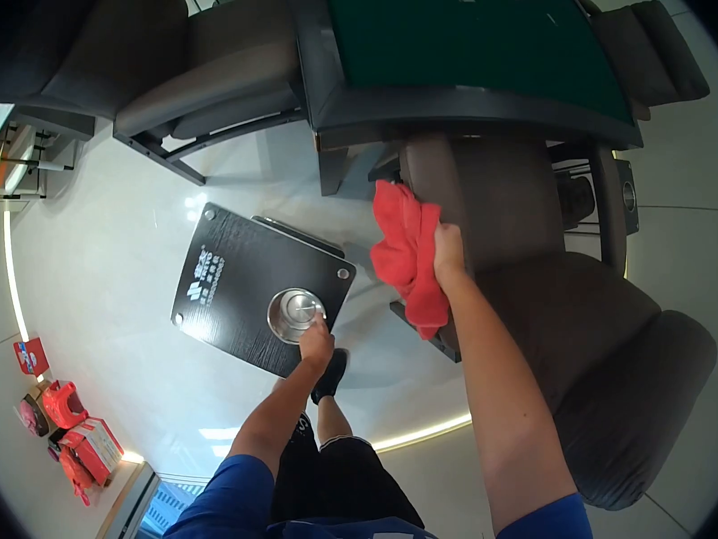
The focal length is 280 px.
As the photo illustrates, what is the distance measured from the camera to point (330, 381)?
112.3 centimetres

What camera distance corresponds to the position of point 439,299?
38.6 cm

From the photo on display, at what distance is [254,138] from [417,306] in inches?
40.28

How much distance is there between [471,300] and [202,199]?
3.671ft

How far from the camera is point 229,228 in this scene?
57.7 centimetres

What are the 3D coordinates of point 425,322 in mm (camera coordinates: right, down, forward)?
(105, 84, 422)

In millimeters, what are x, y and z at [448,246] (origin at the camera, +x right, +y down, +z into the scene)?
(125, -33, 372)

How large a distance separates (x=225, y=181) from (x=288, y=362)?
834 millimetres

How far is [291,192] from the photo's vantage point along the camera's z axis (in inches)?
43.49

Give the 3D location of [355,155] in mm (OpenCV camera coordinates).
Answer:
(-16, -477, 1081)

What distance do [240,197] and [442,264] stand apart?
980 mm

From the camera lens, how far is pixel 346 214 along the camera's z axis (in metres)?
1.137

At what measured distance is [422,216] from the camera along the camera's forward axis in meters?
0.377

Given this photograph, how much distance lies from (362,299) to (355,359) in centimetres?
28.5

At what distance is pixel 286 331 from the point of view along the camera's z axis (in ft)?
2.026

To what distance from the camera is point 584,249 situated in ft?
2.289

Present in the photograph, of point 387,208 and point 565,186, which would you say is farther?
point 565,186

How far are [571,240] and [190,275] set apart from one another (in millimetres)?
1133

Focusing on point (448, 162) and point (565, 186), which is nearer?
point (448, 162)

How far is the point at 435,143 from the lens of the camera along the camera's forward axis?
0.424 meters

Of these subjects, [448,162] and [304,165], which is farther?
[304,165]
